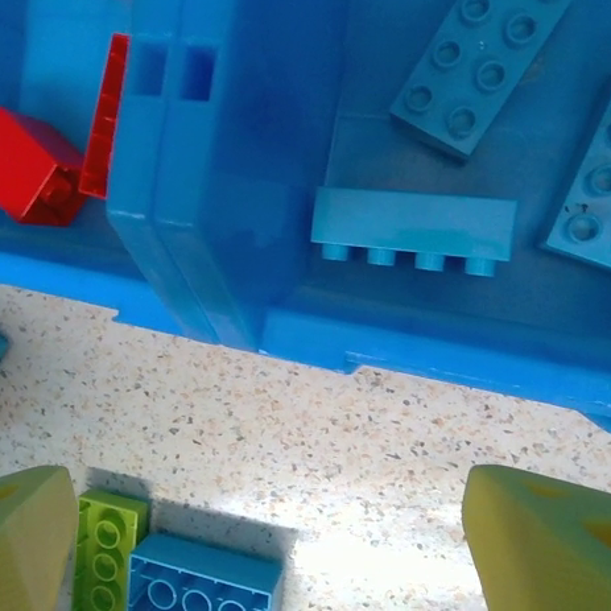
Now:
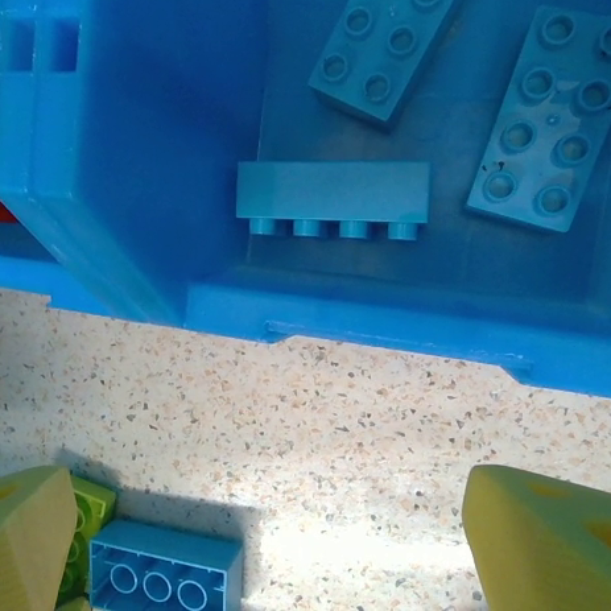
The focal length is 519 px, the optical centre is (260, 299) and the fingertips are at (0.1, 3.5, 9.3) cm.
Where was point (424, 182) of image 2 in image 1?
[508, 221]
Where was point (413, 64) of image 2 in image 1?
[501, 99]
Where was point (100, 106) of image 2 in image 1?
[225, 136]
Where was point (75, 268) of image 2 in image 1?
[166, 291]
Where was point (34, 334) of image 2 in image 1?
[78, 340]
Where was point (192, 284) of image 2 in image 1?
[270, 309]
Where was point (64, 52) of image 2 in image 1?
[194, 79]
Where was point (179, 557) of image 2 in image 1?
[219, 576]
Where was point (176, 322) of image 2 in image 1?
[251, 347]
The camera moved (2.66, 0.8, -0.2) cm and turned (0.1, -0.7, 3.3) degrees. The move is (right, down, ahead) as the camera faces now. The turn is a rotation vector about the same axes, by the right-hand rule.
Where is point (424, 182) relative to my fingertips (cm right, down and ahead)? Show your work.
In image 1: (508, 221)
Lens distortion: small
Corrected for the turn = (508, 221) rotated by (-0.1, 0.7, -3.3) degrees = (511, 207)
Parallax in x = 511 - 424 = 87 px
Pixels from centre = 511 - 260 = 251 px
Depth = (focal length * move right - pixels from centre * move ahead) / parallax = (519 * 2.66 - 251 * (-0.2)) / 87 = (1380.54 - (-50.2)) / 87 = 1430.74 / 87 = 16.4 cm
Right of the camera = (x - centre x) * depth / focal length = (424 - 260) * 16.4 / 519 = 5.2 cm
Down from the camera = (y - centre y) * depth / focal length = (182 - 299) * 16.4 / 519 = -3.7 cm
From the fingertips = (right, down, depth) - fingertips = (5.2, -3.7, 16.4) - (0.1, 3.5, 9.3) = (5.1, -7.2, 7.1) cm
If I closed now, would that point be between the fingertips? no
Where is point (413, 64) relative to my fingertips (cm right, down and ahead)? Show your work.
In image 1: (501, 99)
Lens distortion: small
Corrected for the turn = (501, 99) rotated by (-0.1, 0.7, -3.3) degrees = (497, 85)
Parallax in x = 497 - 413 = 84 px
Pixels from centre = 497 - 260 = 237 px
Depth = (focal length * move right - pixels from centre * move ahead) / parallax = (519 * 2.66 - 237 * (-0.2)) / 84 = (1380.54 - (-47.4)) / 84 = 1427.94 / 84 = 17.0 cm
Right of the camera = (x - centre x) * depth / focal length = (413 - 260) * 17.0 / 519 = 5.0 cm
Down from the camera = (y - centre y) * depth / focal length = (64 - 299) * 17.0 / 519 = -7.7 cm
From the fingertips = (right, down, depth) - fingertips = (5.0, -7.7, 17.0) - (0.1, 3.5, 9.3) = (4.9, -11.2, 7.7) cm
If I closed now, would that point be between the fingertips? no
